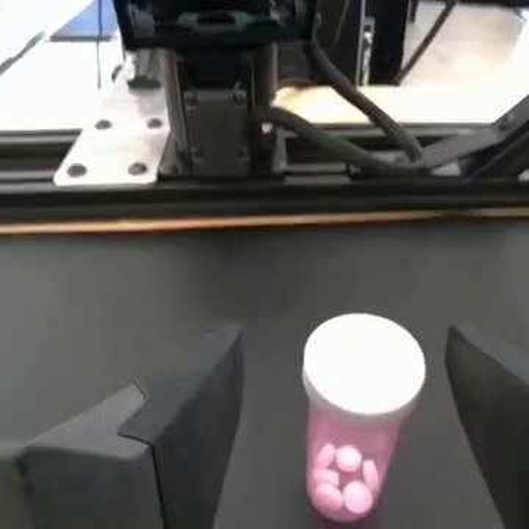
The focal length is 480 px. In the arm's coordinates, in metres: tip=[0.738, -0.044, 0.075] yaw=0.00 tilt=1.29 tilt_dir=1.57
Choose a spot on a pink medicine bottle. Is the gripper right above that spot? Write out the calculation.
Pink medicine bottle: at (363, 357)
Where the gripper would land: (341, 352)
Gap right in the picture ≈ 0.005 m
Gap up in the picture ≈ -0.005 m
Picture right, in the arm's axes = (cos(yaw), sin(yaw)) = (cos(0.00), sin(0.00)) = (1.000, 0.000)
Picture up, in the arm's axes = (-sin(yaw), cos(yaw)) = (0.000, 1.000)
Move = gap right * picture right + gap up * picture up = 0.005 * (1.000, 0.000) + (-0.005) * (0.000, 1.000) = (0.005, -0.005) m
Goal = tip + move = (0.738, -0.044) + (0.005, -0.005) = (0.743, -0.049) m
Distance to move = sqrt(0.005^2 + (-0.005)^2) = 0.007 m
Lined up (within 0.02 m)? 0.007 < 0.02, so yes
